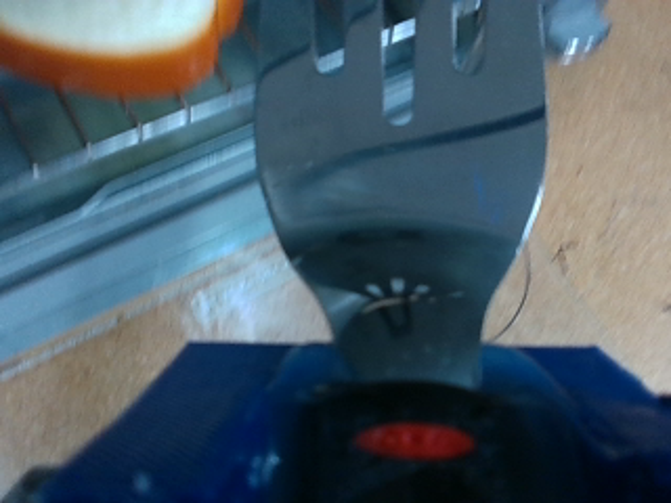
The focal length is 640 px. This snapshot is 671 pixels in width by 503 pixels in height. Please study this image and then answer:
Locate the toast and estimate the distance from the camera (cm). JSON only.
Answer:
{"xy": [110, 38], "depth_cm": 21.0}

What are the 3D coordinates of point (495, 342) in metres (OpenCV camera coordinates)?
(0.087, 0.054, 0.372)

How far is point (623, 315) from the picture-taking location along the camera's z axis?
39.7 centimetres

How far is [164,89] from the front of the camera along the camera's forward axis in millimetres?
226

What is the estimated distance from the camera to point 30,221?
25.5 centimetres

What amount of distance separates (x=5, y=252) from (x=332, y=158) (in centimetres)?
18.9

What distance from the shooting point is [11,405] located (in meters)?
0.306

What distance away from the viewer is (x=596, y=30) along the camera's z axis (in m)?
0.314

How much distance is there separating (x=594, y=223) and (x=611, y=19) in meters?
0.183

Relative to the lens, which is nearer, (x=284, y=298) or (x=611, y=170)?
(x=284, y=298)

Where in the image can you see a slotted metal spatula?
[397,147]

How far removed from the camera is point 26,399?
308 mm

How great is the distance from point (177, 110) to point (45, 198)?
0.071 m

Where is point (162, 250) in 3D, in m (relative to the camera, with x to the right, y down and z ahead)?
(-0.079, 0.000, 0.277)

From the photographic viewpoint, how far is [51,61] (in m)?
0.211

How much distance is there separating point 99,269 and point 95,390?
81 millimetres

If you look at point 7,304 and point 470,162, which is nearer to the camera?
point 470,162

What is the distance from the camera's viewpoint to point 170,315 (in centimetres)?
33.7

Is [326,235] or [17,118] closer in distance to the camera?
[326,235]
